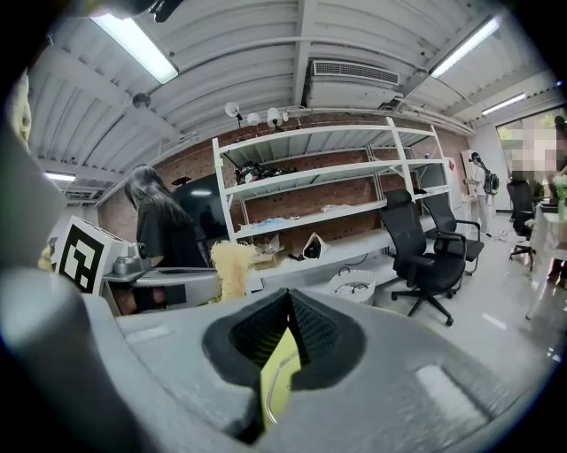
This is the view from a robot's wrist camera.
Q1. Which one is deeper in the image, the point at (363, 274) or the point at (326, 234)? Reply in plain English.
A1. In terms of distance to the camera, between the point at (326, 234) and the point at (363, 274) the larger belongs to the point at (326, 234).

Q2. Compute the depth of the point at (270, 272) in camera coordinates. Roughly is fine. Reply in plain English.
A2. In this image, the depth of the point at (270, 272) is roughly 1.3 m.

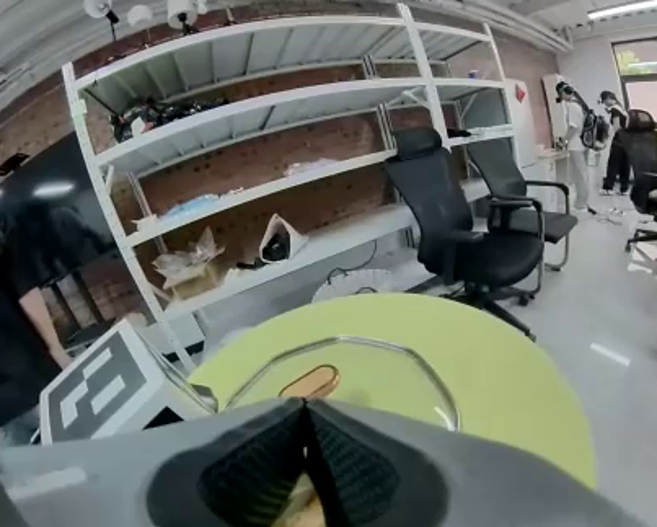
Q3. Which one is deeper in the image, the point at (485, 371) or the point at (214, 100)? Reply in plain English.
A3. In terms of distance to the camera, between the point at (214, 100) and the point at (485, 371) the larger belongs to the point at (214, 100).

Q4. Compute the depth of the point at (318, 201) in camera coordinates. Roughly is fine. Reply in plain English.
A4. In this image, the depth of the point at (318, 201) is roughly 2.0 m.

